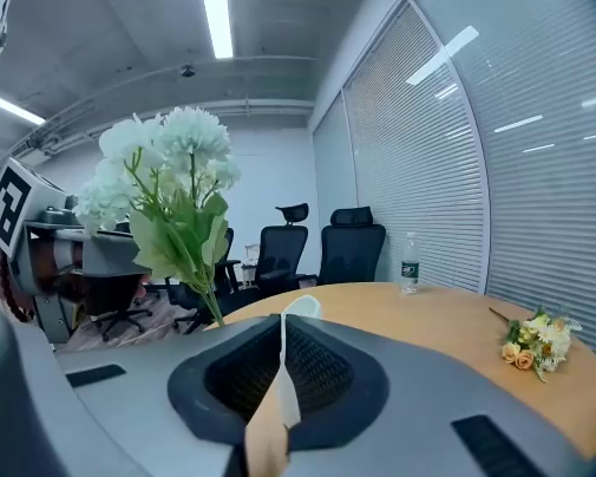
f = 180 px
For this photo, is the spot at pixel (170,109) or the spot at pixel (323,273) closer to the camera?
the spot at pixel (323,273)
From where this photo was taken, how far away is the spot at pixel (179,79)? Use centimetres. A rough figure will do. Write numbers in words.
one hundred seventy-nine centimetres
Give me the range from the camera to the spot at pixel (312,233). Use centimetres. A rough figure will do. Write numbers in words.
two hundred eighty-one centimetres
